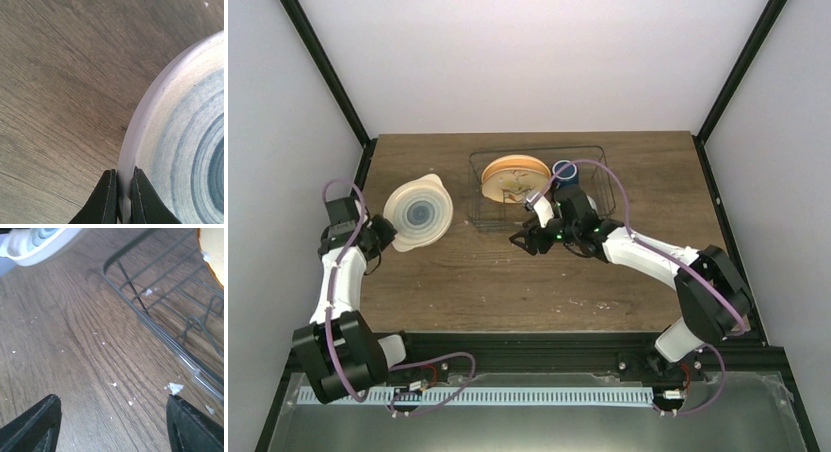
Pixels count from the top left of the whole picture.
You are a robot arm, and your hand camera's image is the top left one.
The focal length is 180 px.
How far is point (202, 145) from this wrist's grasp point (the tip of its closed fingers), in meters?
0.05

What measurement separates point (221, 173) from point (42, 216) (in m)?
0.17

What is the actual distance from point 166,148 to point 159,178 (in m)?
0.02

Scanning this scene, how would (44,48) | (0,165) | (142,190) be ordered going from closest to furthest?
(142,190)
(0,165)
(44,48)

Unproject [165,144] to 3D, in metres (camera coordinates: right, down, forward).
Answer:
(0.029, 0.018, 0.098)

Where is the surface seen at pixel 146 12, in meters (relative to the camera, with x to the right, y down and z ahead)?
(0.047, -0.135, 0.244)

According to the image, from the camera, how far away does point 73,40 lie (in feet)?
0.67

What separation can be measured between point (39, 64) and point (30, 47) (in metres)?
0.02

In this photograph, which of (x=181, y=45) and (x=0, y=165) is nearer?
(x=0, y=165)

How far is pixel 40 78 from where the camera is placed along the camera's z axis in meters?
0.19

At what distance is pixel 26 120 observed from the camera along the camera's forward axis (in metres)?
0.18

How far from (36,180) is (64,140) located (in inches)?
1.81

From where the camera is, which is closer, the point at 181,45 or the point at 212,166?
the point at 212,166

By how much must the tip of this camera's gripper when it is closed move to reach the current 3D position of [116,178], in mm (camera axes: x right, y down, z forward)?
(-4, -4, -10)

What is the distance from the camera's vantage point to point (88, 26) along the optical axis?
0.21 meters

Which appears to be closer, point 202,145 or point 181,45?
point 202,145

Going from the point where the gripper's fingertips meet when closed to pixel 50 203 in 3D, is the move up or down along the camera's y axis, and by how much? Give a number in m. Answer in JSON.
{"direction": "down", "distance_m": 0.056}

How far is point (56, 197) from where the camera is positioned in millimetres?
187

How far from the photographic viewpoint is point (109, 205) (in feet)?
0.20

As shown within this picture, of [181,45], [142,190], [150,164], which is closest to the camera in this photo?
[142,190]

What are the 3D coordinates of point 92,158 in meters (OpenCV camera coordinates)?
(-0.022, 0.051, 0.203)

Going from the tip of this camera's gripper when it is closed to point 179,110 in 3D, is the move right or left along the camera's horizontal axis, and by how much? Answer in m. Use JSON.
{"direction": "right", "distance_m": 0.031}

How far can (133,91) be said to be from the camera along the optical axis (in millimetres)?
229

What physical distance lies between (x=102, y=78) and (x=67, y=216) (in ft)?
0.50

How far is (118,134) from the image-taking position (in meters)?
0.22

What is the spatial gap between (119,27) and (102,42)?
3.3 centimetres

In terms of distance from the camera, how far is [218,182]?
109mm
